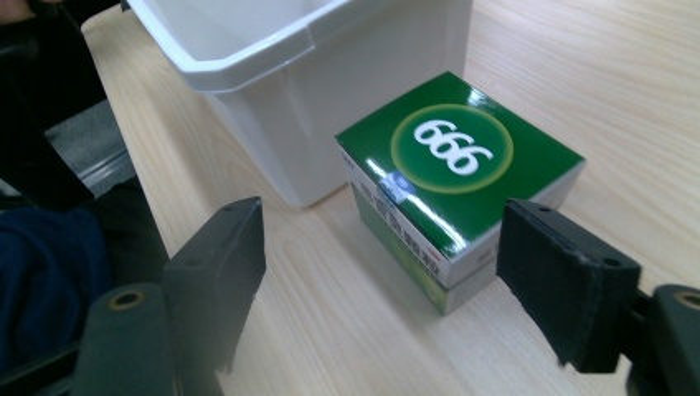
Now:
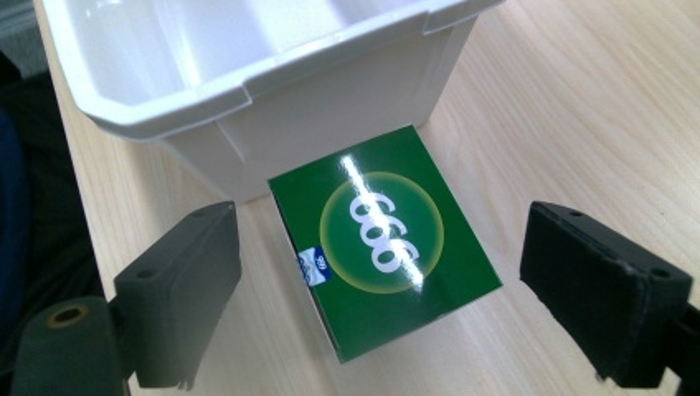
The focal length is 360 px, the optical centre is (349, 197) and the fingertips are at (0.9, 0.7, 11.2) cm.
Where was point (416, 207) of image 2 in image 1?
[478, 122]
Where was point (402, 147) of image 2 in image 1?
[448, 86]
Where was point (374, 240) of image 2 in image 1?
[446, 153]
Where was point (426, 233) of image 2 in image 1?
[494, 138]
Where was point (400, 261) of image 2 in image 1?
[476, 162]
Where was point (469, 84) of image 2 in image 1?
[485, 72]
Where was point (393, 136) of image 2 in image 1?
[437, 80]
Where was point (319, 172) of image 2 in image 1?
[377, 117]
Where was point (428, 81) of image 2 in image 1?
[451, 43]
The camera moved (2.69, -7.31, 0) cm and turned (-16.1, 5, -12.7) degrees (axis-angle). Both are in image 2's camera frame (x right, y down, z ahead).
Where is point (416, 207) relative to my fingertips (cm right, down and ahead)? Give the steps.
Match in image 1: (478, 122)
Lens distortion: small
Without the rotation = (478, 122) rotated by (16.1, -5, 12.7) degrees = (479, 42)
Disparity in y = 42 - 207 = -165 px
Pixels from centre = 42 - 197 = -155 px
Depth = (focal length * move down - pixels from centre * move ahead) / disparity = (360 * (-7.31) - (-155) * 0) / (-165) = (-2631.6 - 0) / (-165) = -2631.6 / (-165) = 15.9 cm
Right of the camera = (x - centre x) * depth / focal length = (416 - 349) * 15.9 / 360 = 3.0 cm
Down from the camera = (y - centre y) * depth / focal length = (207 - 197) * 15.9 / 360 = 0.4 cm
From the fingertips = (right, down, depth) - fingertips = (3.0, 0.4, 15.9) - (0.9, 0.7, 11.2) = (2.1, -0.3, 4.7) cm
Between the fingers? no
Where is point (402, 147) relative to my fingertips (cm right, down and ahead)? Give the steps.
Match in image 1: (448, 86)
Lens distortion: small
Without the rotation = (448, 86) rotated by (16.1, -5, 12.7) degrees = (461, -8)
Disparity in y = -8 - 147 = -155 px
Pixels from centre = -8 - 197 = -205 px
Depth = (focal length * move down - pixels from centre * move ahead) / disparity = (360 * (-7.31) - (-205) * 0) / (-155) = (-2631.6 - 0) / (-155) = -2631.6 / (-155) = 17.0 cm
Right of the camera = (x - centre x) * depth / focal length = (402 - 349) * 17.0 / 360 = 2.5 cm
Down from the camera = (y - centre y) * depth / focal length = (147 - 197) * 17.0 / 360 = -2.4 cm
From the fingertips = (right, down, depth) - fingertips = (2.5, -2.4, 17.0) - (0.9, 0.7, 11.2) = (1.6, -3.1, 5.8) cm
Between the fingers? no
